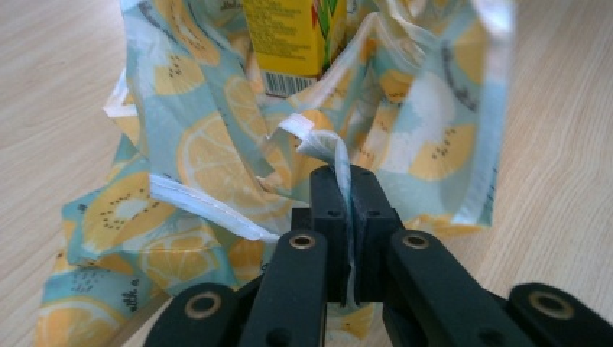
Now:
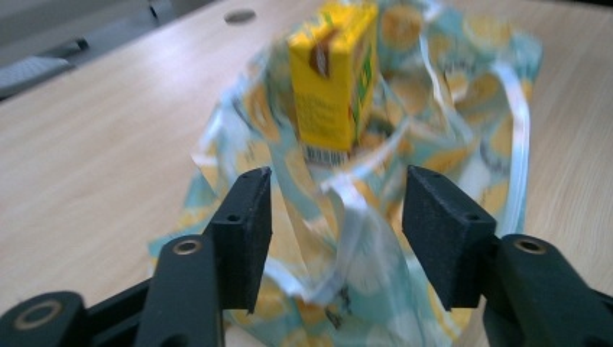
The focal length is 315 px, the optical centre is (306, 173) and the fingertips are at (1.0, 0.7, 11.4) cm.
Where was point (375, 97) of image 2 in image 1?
[348, 6]
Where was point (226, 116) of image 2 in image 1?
[132, 23]
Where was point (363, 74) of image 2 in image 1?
out of view
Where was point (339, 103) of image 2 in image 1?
[299, 7]
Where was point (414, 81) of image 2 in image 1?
out of view
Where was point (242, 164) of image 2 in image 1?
[165, 85]
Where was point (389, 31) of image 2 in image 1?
out of view
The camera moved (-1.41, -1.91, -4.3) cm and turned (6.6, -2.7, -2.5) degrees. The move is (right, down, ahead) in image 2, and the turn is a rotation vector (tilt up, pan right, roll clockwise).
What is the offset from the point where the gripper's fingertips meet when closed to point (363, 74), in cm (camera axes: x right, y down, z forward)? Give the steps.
In image 1: out of view, so can't triangulate
Depth ≈ 22.0 cm
Right of the camera = (x - centre x) · depth / focal length = (363 - 306) · 22.0 / 315 = 4.0 cm
Down from the camera = (y - centre y) · depth / focal length = (74 - 173) · 22.0 / 315 = -6.9 cm
Offset = (right, down, depth) - fingertips = (4.0, -6.9, 22.0) - (1.0, 0.7, 11.4) = (3.0, -7.6, 10.6) cm
Would the fingertips close on that exact spot? no
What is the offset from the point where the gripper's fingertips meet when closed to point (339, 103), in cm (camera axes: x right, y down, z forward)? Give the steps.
In image 1: (299, 7)
Lens distortion: small
Without the rotation = (299, 7) rotated by (-6.6, 2.7, 2.5) degrees = (320, 51)
Parallax in y = 51 - 103 = -52 px
Pixels from centre = 51 - 173 = -122 px
Depth = (focal length · move down - pixels from centre · move ahead) / parallax = (315 · (-1.91) - (-122) · (-4.3)) / (-52) = (-601.65 - 524.6) / (-52) = -1126.25 / (-52) = 21.7 cm
Right of the camera = (x - centre x) · depth / focal length = (339 - 306) · 21.7 / 315 = 2.3 cm
Down from the camera = (y - centre y) · depth / focal length = (103 - 173) · 21.7 / 315 = -4.8 cm
Offset = (right, down, depth) - fingertips = (2.3, -4.8, 21.7) - (1.0, 0.7, 11.4) = (1.3, -5.5, 10.3) cm
Would the fingertips close on that exact spot? no
